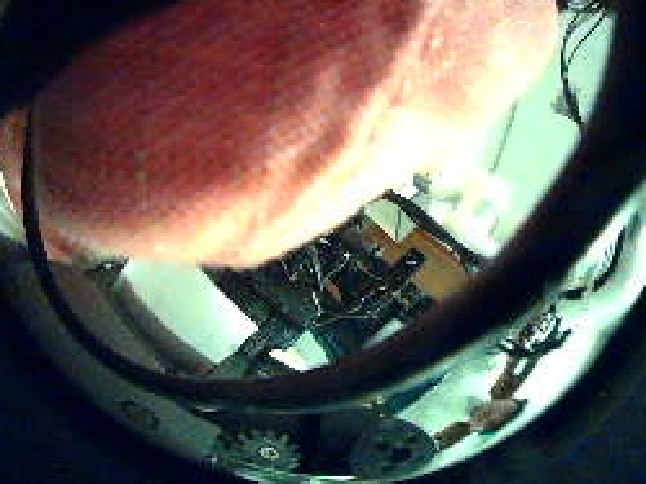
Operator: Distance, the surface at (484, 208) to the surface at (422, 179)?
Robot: Approximately 5.9 in.
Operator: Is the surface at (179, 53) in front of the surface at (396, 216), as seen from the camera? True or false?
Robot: True.
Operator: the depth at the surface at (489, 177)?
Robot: I'd estimate 12.4 in.
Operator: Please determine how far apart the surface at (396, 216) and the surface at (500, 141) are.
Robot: About 31.0 in.
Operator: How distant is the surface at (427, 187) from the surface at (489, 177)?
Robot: It comes to 5.4 in.
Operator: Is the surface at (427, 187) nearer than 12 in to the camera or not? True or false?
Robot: False.
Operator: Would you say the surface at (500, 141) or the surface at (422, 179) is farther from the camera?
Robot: The surface at (500, 141) lies farther out.
